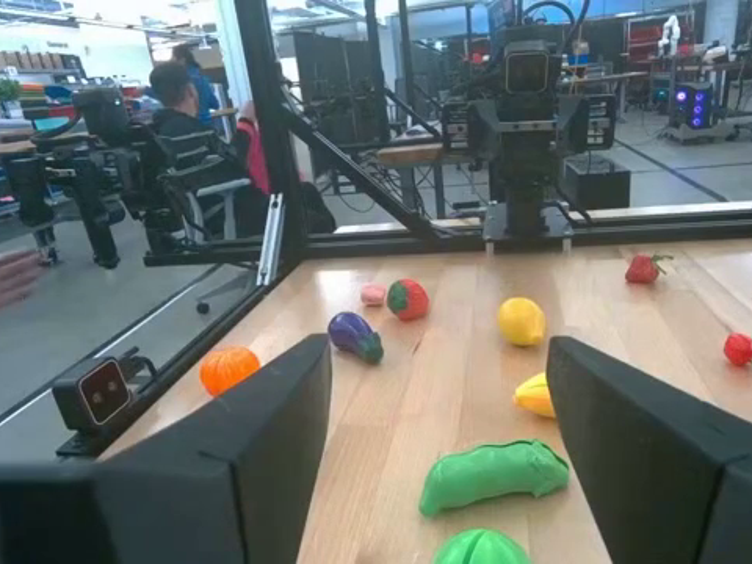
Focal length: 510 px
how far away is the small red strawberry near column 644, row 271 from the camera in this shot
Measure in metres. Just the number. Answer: 0.58
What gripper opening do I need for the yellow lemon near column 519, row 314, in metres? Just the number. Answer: 0.04
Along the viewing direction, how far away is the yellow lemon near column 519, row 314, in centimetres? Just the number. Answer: 47
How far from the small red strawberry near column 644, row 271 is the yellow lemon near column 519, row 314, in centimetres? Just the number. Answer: 21
